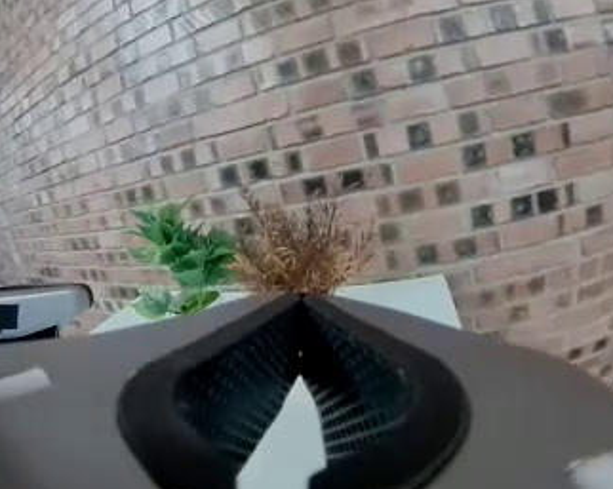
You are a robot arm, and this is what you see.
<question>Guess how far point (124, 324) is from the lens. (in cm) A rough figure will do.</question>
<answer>66cm.</answer>
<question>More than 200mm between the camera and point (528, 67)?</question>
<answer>Yes.</answer>
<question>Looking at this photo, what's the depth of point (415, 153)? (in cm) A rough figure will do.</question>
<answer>49cm.</answer>
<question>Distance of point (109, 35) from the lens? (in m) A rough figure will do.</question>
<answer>0.53m.</answer>
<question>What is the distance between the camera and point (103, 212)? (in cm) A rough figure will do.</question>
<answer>77cm.</answer>
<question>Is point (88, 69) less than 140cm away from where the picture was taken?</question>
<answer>Yes.</answer>
